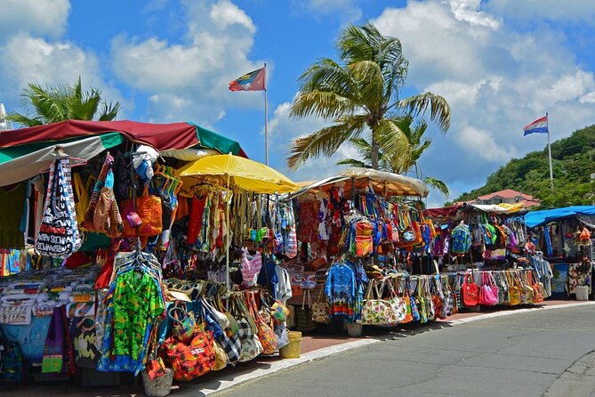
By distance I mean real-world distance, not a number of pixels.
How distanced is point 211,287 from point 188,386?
4.03 feet

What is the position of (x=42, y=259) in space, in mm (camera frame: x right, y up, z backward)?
(-4337, -1035, -10148)

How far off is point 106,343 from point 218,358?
4.65 ft

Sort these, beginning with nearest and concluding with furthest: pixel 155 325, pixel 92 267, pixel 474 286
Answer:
pixel 155 325
pixel 92 267
pixel 474 286

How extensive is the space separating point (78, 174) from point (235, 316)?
2710 millimetres

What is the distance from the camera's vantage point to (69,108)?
57.9 ft

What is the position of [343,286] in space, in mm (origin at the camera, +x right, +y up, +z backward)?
(859, -1627, -11094)

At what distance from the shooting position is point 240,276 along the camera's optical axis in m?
9.85

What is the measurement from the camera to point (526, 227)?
18.4m

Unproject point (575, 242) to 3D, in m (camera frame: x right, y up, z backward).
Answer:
(9.10, -1.44, -19.53)

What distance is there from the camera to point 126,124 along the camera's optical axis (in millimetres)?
7375

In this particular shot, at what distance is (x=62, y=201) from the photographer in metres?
6.32

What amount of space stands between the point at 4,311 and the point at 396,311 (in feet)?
22.9

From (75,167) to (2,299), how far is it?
175 cm

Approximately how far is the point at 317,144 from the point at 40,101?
858cm

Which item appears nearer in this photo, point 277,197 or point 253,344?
point 253,344

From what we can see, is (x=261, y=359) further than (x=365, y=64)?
No

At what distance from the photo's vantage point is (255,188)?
9.05 meters

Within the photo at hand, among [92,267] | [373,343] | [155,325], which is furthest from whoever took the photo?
[373,343]

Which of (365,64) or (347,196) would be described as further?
(365,64)

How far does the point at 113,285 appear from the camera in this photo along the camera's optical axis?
641cm

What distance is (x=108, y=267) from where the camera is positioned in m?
6.66

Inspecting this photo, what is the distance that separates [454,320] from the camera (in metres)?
14.2
